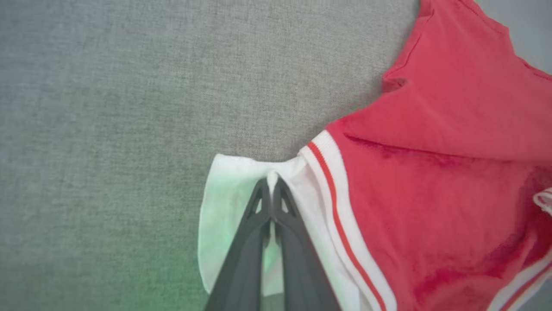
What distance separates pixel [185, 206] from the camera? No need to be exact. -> 11 cm.
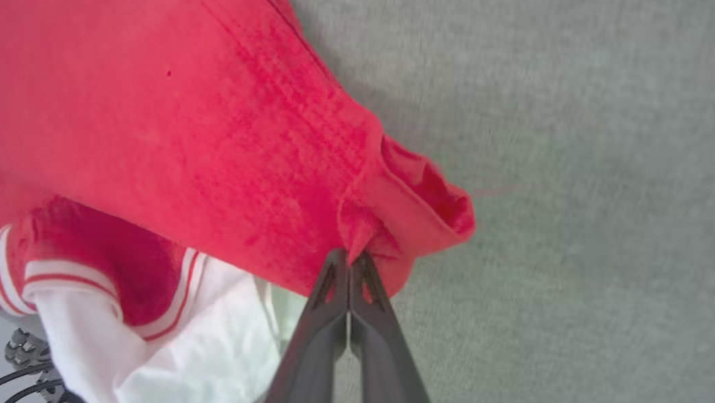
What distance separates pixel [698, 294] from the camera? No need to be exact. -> 13 cm.
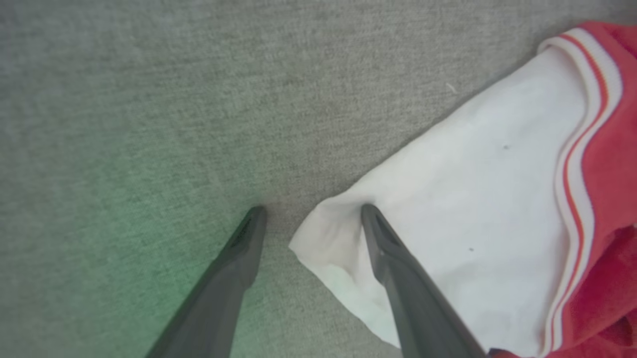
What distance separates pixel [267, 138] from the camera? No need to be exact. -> 8 cm.
